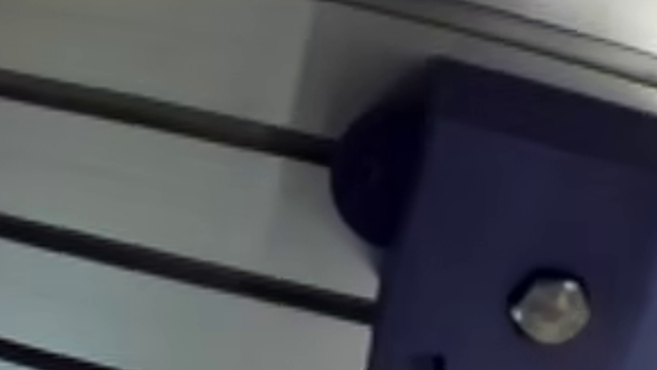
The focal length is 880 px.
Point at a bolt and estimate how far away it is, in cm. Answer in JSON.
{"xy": [548, 307], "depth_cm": 20.3}
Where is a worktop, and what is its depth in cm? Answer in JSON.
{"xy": [17, 142], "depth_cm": 25.9}
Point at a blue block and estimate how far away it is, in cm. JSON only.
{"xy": [484, 199], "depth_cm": 19.4}
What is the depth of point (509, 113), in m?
0.21
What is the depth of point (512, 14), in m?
0.25
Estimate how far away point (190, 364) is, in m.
0.30
